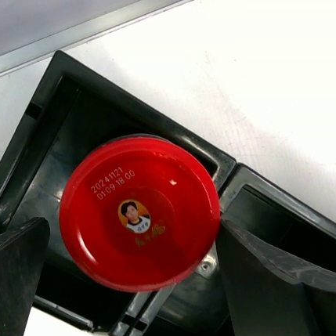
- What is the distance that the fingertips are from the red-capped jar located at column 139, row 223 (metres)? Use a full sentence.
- The straight-line distance between the gripper tips and the red-capped jar located at column 139, row 223 is 0.029 metres.
